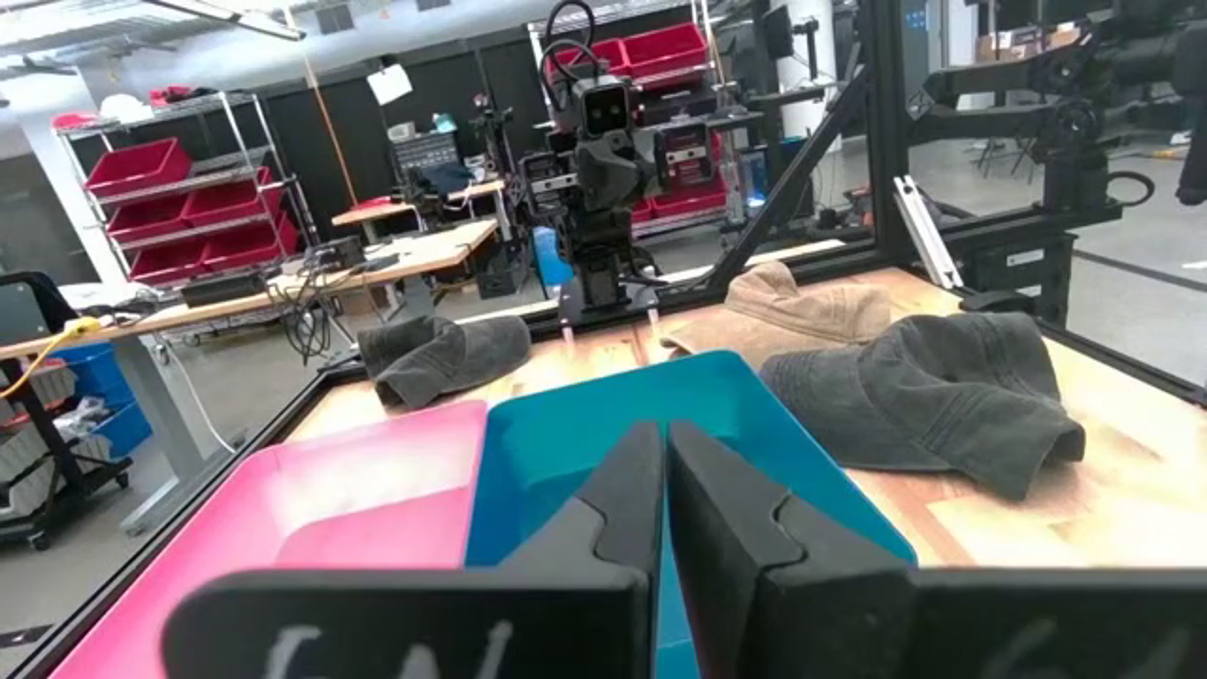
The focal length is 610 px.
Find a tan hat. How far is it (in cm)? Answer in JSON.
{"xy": [774, 319], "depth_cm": 66.5}
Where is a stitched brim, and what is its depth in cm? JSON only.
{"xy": [730, 331], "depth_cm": 64.6}
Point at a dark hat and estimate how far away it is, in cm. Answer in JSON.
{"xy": [932, 402], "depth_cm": 38.4}
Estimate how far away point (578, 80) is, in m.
0.585
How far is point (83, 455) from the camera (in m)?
2.588
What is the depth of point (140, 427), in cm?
291.8
